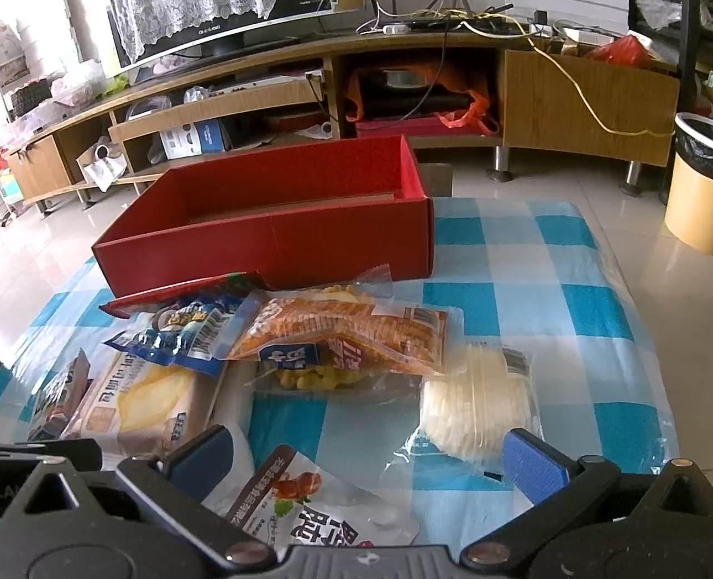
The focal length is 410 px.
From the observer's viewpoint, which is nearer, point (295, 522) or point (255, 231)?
point (295, 522)

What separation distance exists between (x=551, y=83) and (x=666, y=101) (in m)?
0.29

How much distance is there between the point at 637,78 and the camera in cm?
66.7

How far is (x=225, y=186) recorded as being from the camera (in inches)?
18.11

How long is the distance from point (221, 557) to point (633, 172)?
1.20 m

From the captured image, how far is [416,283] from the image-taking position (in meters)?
0.32

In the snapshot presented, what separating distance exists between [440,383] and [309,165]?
0.33 m

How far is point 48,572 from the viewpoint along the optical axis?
3.6 centimetres

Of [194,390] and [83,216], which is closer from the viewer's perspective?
[194,390]

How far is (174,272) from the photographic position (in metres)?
0.32

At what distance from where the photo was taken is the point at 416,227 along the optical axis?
29.8 cm

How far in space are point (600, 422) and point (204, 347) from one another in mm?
240

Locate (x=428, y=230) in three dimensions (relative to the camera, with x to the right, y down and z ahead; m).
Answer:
(0.052, -0.044, 0.301)

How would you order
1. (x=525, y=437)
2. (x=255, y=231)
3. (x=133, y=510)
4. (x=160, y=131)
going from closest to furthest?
(x=133, y=510), (x=525, y=437), (x=255, y=231), (x=160, y=131)

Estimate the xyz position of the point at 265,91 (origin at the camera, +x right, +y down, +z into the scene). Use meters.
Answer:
(-0.216, -0.478, 0.892)

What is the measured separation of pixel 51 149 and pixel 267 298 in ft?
5.09

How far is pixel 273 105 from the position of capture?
0.91 meters

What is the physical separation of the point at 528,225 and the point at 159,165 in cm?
116.5

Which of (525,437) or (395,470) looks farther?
(395,470)

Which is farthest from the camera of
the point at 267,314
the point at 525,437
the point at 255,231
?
the point at 255,231

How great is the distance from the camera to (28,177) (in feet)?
4.27

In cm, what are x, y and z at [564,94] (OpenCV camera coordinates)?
(44.7, -44.3, 75.4)

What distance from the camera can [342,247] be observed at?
0.31m
